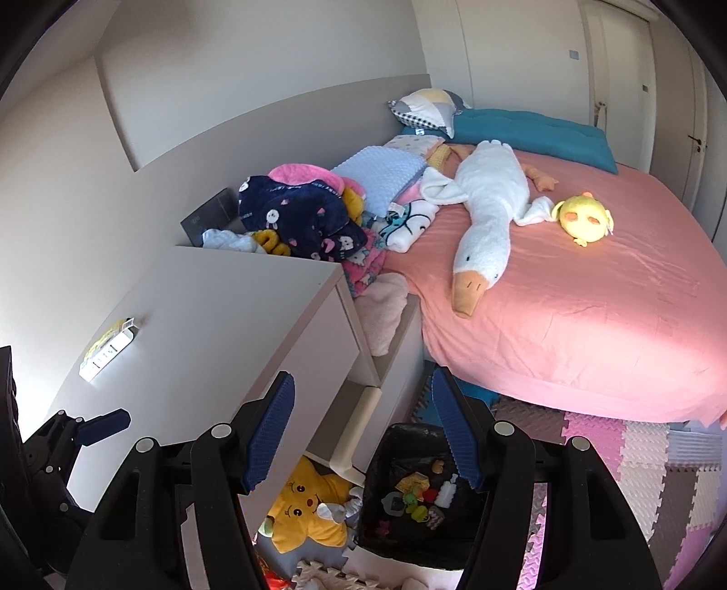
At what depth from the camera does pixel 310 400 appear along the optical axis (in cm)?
34.9

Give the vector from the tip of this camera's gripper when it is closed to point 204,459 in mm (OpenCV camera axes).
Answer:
(-44, 5, -71)

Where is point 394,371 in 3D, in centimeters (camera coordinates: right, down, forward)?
(7.3, 15.6, 64.3)

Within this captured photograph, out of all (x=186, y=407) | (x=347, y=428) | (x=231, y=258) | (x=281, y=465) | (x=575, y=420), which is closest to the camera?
(x=186, y=407)

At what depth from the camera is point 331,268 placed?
0.343 metres

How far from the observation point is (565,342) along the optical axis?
573 mm

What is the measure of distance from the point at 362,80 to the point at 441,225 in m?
0.954

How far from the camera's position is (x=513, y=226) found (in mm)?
763

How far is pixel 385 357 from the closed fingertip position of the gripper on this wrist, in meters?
0.505

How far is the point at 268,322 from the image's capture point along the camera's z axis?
30.2 cm

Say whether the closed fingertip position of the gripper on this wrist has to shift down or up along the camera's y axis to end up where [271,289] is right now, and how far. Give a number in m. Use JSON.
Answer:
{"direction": "up", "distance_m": 0.056}

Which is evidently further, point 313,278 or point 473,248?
point 473,248

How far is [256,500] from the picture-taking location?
0.885ft

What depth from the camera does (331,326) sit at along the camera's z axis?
36.0cm

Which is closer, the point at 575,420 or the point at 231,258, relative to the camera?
the point at 231,258

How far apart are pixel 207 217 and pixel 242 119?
31.3 cm

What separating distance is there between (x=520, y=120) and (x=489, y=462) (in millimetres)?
1862

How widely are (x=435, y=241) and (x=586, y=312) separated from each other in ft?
1.552

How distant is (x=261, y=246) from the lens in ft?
1.811

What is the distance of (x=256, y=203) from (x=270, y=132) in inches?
12.56

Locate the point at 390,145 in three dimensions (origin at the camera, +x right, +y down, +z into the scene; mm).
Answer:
(139, -823, 1268)

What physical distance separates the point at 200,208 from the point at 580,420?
136.6cm

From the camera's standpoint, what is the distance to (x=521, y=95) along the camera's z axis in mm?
1674

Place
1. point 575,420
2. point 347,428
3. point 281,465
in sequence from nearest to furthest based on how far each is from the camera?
1. point 281,465
2. point 347,428
3. point 575,420

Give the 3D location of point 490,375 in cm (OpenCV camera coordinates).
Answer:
(39.7, 21.9, 78.5)

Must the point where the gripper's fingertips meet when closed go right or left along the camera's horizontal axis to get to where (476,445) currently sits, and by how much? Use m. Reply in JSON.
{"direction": "right", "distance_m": 0.032}

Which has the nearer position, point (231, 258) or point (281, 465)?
point (281, 465)
